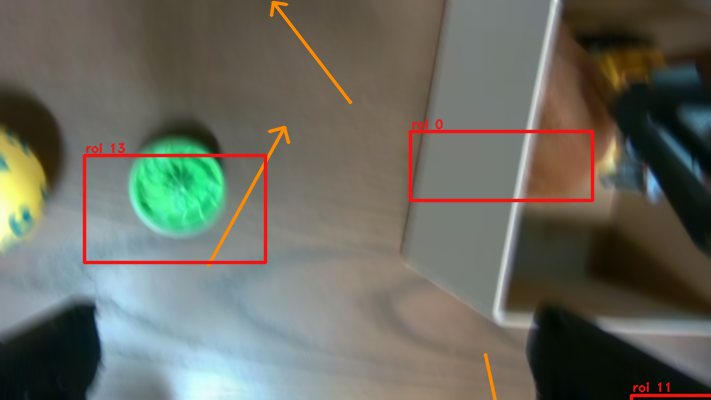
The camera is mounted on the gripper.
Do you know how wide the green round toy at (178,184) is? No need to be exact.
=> 5 centimetres
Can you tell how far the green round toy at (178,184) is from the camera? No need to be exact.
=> 25 centimetres
